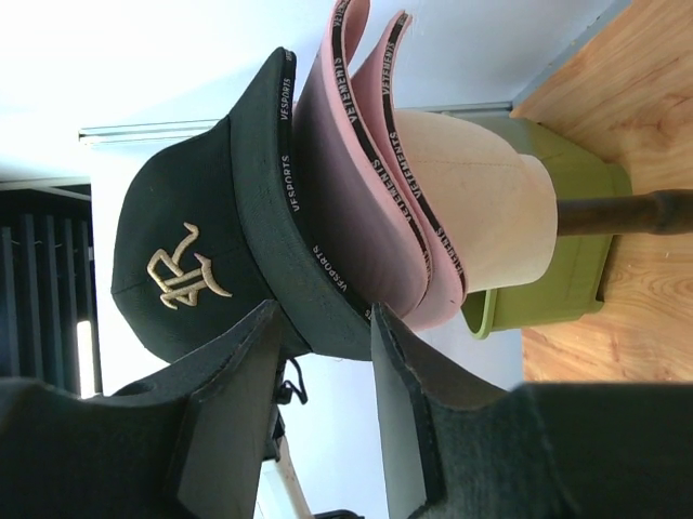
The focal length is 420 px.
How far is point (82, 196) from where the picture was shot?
8.344 feet

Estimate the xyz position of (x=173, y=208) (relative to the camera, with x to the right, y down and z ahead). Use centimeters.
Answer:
(-9.2, -2.6, 22.7)

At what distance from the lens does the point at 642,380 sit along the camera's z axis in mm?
499

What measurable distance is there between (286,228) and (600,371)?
0.604 meters

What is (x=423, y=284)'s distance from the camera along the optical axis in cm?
17.0

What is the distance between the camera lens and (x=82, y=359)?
8.549 ft

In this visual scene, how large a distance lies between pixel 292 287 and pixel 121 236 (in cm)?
12.7

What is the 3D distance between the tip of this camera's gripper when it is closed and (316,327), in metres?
0.073

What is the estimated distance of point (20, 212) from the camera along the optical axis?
7.205 feet

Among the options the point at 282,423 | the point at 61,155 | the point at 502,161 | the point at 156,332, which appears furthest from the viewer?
the point at 61,155

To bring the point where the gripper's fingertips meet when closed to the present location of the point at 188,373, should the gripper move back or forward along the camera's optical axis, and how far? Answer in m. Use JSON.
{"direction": "back", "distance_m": 0.065}

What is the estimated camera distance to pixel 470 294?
712 mm

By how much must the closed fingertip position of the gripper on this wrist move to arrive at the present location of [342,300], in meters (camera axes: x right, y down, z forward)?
(0.006, -0.003, 0.009)

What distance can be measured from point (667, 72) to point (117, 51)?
2.312 feet

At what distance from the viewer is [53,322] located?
7.837 ft

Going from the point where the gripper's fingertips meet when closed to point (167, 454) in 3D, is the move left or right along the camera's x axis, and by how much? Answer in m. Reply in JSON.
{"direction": "left", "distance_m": 0.017}

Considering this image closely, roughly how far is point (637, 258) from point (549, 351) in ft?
0.986

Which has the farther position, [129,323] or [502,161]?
[129,323]

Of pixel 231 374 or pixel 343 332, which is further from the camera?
pixel 343 332

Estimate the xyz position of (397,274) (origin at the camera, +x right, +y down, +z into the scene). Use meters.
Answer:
(0.022, 0.007, 0.173)

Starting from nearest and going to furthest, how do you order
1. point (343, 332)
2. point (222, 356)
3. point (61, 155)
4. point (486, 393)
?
point (486, 393), point (222, 356), point (343, 332), point (61, 155)

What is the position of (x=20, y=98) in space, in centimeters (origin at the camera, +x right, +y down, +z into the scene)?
(-59.3, -29.0, 76.5)

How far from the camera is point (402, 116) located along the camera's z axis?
8.72 inches

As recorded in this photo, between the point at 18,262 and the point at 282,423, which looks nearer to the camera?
the point at 282,423

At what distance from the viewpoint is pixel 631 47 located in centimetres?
48.8

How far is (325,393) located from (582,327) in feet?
1.788

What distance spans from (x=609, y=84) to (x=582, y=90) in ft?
0.215
